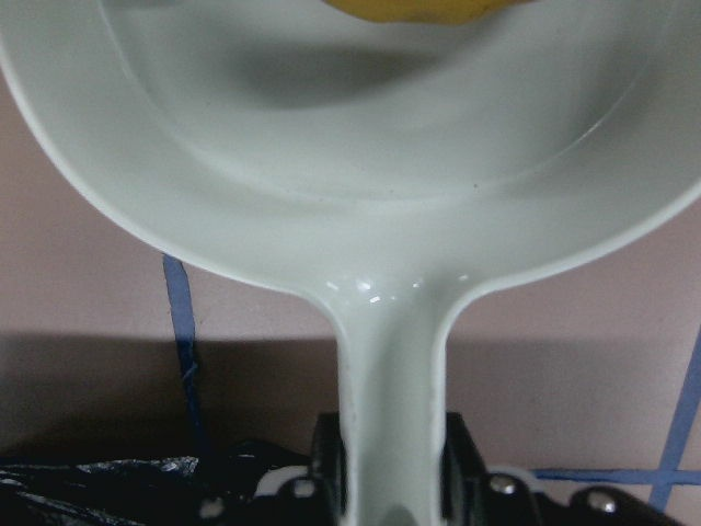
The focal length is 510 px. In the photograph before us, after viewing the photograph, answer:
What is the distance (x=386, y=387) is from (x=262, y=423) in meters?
0.13

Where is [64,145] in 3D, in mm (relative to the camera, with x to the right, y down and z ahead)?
(-79, -32, 139)

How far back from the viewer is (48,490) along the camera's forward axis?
0.25m

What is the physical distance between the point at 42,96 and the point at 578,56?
0.586 feet

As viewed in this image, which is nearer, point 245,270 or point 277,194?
point 245,270

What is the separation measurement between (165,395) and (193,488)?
0.05 metres

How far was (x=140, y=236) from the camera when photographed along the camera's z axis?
0.14 metres

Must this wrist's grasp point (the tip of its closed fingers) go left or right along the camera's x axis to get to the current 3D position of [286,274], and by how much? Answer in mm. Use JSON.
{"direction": "left", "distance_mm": 32}

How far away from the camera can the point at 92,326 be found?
0.788 ft

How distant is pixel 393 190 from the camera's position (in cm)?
20.1

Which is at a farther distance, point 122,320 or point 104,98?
point 122,320

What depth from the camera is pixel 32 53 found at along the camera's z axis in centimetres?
13.8

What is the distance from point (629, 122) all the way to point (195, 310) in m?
0.19

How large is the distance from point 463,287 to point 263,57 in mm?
112

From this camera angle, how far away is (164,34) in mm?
178

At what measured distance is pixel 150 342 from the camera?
0.24 metres

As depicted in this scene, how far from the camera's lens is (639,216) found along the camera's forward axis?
0.481 feet

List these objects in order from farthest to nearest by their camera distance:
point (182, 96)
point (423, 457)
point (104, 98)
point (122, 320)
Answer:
point (122, 320)
point (182, 96)
point (104, 98)
point (423, 457)

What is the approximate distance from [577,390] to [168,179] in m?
0.20

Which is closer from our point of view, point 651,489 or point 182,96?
point 182,96

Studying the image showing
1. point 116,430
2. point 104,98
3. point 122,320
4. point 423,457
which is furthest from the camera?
point 116,430

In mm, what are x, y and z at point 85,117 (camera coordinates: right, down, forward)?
(-80, -43, 152)

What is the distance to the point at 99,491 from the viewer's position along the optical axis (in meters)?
0.24

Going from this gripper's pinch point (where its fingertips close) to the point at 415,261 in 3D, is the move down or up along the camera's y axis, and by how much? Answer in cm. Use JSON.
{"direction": "up", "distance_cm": 5.8}

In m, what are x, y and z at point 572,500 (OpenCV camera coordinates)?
(0.047, 0.051, 0.109)

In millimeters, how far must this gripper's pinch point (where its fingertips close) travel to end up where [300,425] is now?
107

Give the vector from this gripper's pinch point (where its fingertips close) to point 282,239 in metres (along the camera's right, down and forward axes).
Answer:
(-0.035, -0.065, 0.009)
